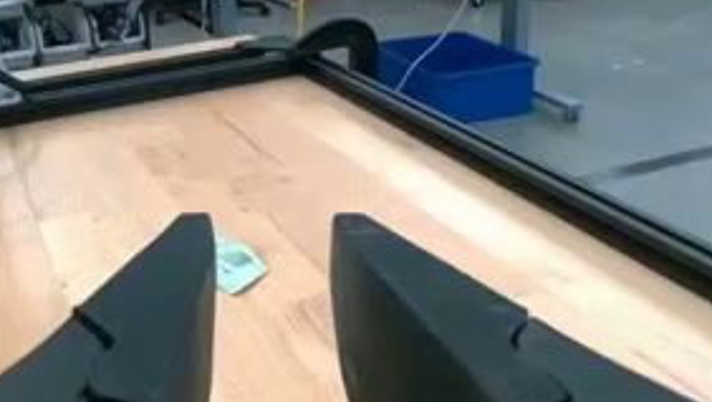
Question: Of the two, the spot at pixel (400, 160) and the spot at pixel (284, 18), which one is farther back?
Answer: The spot at pixel (284, 18)

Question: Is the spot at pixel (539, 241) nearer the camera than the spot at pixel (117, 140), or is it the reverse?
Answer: The spot at pixel (539, 241)

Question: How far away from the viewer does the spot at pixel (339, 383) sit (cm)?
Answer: ~39 cm

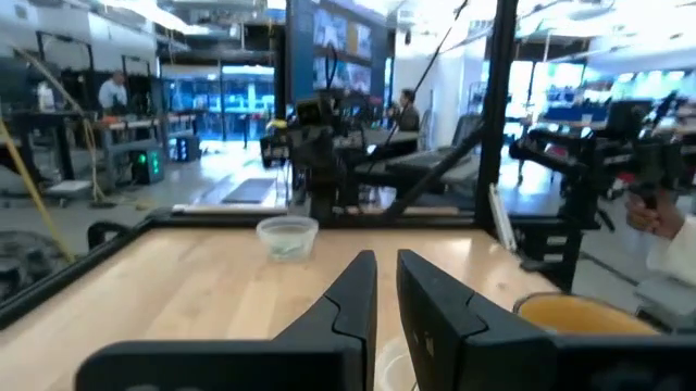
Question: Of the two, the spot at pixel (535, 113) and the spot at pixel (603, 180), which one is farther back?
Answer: The spot at pixel (535, 113)

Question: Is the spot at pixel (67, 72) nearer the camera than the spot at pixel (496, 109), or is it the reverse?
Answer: The spot at pixel (496, 109)

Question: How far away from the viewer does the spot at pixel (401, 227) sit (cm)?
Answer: ~77 cm

